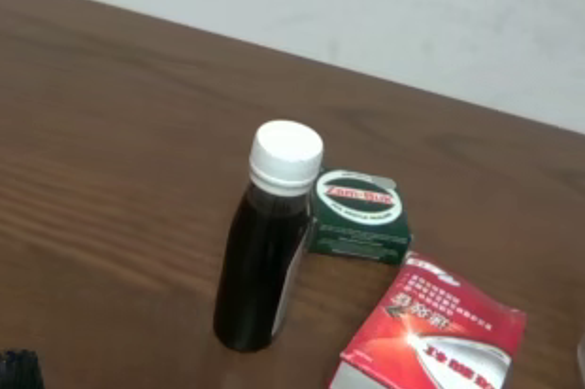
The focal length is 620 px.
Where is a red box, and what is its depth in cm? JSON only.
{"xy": [419, 376], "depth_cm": 26.8}
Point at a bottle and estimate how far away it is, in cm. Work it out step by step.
Pixel: (268, 231)
Opposite edges: (230, 227), (307, 246)
Apparent span = √((307 - 230)² + (246 - 227)²) = 79 px
True span ≈ 3.6 cm
Depth = focal length · true span / apparent span = 620 · 3.6 / 79 = 28.3 cm
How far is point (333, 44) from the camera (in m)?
0.62
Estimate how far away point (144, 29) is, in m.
0.60
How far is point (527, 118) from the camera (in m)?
0.62
